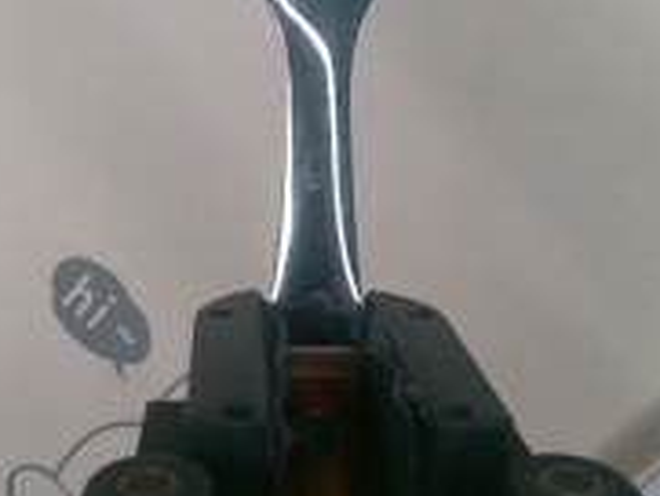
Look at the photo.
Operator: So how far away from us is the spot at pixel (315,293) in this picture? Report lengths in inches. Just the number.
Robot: 3.7
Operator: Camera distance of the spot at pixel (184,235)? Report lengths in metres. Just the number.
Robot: 0.202
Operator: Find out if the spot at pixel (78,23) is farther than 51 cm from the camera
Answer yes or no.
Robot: No.
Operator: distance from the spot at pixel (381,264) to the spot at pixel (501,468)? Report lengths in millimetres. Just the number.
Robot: 131
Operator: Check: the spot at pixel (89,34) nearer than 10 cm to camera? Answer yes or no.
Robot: No.
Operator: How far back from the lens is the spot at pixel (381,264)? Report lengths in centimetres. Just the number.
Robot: 20.2
